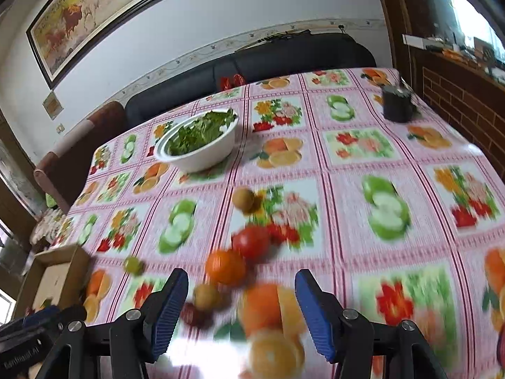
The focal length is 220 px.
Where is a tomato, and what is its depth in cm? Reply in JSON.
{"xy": [251, 241], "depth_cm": 18.8}
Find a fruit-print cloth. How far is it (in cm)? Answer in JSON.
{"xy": [311, 133], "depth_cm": 31.8}
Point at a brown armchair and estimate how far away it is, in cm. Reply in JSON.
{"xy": [61, 172], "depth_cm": 101.9}
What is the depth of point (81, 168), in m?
1.18
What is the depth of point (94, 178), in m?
0.50
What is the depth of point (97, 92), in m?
1.44
